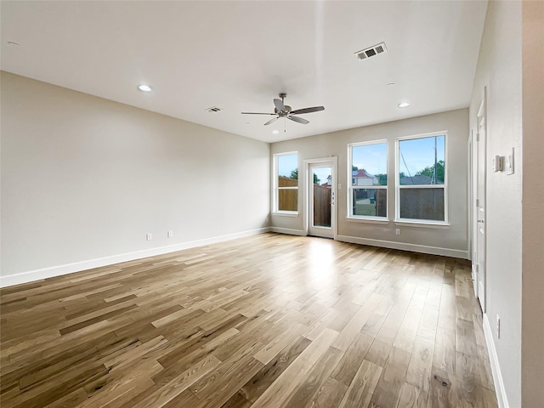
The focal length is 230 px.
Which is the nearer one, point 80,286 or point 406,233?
point 80,286

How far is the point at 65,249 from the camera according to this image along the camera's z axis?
360 cm

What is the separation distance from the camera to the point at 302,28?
2.29 metres

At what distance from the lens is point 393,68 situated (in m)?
2.99

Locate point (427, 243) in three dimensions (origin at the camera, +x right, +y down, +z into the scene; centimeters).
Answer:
(320, 81, 472)

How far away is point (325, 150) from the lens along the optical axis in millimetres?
6262

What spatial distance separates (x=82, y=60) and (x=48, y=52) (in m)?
0.31

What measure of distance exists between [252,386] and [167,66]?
3.53 metres

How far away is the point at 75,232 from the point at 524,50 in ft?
16.9

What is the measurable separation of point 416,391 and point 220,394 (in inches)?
48.3

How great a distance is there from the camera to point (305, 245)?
556 cm

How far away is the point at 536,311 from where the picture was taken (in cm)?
96

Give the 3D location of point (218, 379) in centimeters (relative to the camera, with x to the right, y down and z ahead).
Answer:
(-36, 118, 155)

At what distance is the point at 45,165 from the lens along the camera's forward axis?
3.40 m

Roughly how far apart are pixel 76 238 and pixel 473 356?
5.09 metres

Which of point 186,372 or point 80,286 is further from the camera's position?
point 80,286

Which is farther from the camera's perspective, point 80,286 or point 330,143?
point 330,143

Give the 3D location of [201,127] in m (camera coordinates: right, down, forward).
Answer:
(-1.69, -1.83, 5.49)

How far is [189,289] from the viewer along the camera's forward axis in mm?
3027

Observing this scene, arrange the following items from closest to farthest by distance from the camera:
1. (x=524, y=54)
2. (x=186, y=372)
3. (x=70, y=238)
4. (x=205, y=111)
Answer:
(x=524, y=54) < (x=186, y=372) < (x=70, y=238) < (x=205, y=111)

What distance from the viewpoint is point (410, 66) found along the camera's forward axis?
2951 mm

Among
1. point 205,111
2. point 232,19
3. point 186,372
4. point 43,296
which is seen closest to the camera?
point 186,372

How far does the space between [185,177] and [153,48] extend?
9.51 ft
